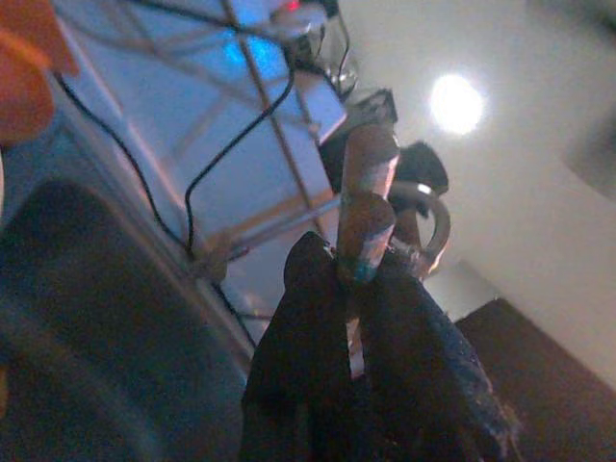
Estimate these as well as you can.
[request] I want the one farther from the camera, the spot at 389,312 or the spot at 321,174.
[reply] spot at 321,174
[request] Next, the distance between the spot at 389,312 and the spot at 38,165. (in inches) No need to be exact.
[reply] 13
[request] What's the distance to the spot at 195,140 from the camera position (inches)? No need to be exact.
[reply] 19
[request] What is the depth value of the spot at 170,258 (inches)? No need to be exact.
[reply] 20
